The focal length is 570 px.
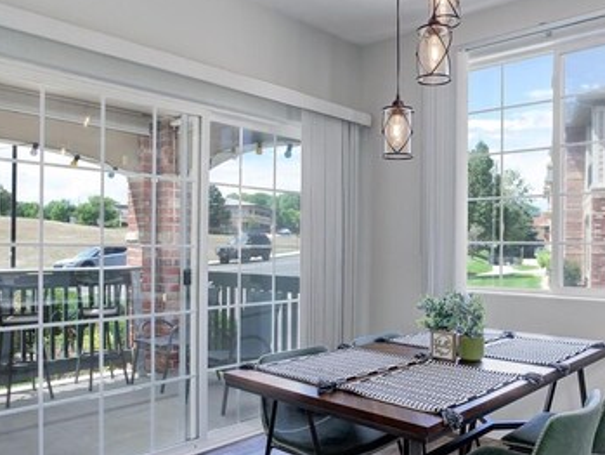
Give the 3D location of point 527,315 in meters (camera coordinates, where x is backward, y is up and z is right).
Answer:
(-3.33, -0.54, 1.38)

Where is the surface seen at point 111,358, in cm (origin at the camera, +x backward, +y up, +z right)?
(-306, -70, -100)

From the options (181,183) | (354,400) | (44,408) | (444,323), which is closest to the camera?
(354,400)

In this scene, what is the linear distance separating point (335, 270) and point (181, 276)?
1.09 m

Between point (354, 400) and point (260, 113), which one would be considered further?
point (260, 113)

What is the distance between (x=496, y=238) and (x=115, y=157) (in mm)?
2331

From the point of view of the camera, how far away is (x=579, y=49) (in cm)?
329

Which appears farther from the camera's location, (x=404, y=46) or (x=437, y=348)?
(x=404, y=46)

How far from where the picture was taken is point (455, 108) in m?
3.66

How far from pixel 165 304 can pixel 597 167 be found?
8.54ft

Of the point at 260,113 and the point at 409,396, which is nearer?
the point at 409,396

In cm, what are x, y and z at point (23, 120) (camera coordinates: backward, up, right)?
(-282, 48, -128)

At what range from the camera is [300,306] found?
3.78 metres

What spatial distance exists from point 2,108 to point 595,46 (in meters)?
3.12

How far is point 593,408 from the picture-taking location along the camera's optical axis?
61.4 inches

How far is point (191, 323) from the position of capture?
11.0 feet

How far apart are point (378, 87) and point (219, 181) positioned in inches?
58.8

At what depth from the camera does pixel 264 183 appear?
3.78m

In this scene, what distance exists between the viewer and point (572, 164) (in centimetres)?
329

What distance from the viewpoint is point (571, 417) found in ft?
4.84

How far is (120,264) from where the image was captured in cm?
309

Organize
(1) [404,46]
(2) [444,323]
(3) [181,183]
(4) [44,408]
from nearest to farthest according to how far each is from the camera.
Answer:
1. (2) [444,323]
2. (4) [44,408]
3. (3) [181,183]
4. (1) [404,46]

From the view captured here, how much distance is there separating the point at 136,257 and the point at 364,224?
1739 millimetres
